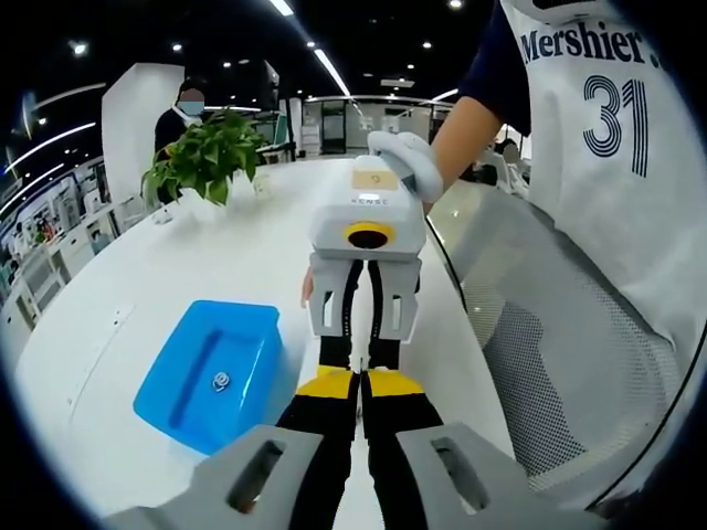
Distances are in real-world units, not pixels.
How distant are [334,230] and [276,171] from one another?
137.7 cm

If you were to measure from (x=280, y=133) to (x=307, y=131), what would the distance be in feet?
15.16

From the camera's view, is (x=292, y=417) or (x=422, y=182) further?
(x=422, y=182)

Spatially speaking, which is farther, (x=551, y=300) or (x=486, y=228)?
(x=486, y=228)

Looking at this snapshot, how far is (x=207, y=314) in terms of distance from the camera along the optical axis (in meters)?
0.25

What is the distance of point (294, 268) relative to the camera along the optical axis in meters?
0.40

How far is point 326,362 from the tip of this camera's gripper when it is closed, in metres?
0.05

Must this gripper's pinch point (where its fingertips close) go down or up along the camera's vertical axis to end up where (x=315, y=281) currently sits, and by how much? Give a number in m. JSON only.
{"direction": "up", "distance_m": 0.048}

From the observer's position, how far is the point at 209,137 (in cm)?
47.2

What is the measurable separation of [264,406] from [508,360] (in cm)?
28.5

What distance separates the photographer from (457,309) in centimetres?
30.1

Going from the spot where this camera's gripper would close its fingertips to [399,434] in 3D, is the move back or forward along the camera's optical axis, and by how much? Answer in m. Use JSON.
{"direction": "back", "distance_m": 0.061}

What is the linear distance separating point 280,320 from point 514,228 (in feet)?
1.18

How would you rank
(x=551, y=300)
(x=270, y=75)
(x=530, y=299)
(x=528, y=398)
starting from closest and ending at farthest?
(x=528, y=398) < (x=551, y=300) < (x=530, y=299) < (x=270, y=75)

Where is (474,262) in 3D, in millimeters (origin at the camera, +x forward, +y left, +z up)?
(354, -197, 8)

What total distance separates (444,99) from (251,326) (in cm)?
675.7

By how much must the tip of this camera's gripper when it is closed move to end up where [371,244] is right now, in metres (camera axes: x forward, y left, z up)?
(0.026, -0.006, 0.072)

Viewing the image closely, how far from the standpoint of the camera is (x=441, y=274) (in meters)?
0.37

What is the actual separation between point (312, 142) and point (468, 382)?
642.8cm

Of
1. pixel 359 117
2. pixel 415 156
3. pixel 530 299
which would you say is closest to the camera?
pixel 415 156

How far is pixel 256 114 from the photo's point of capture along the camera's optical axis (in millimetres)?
4701

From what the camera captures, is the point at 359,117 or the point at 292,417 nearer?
the point at 292,417

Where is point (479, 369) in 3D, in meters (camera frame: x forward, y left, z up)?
(0.217, -0.139, -0.114)

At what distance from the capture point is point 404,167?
13.7cm

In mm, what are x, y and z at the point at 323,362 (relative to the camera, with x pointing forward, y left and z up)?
(159, 24, -70)

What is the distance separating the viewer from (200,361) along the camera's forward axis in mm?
219

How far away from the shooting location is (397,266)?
0.575 feet
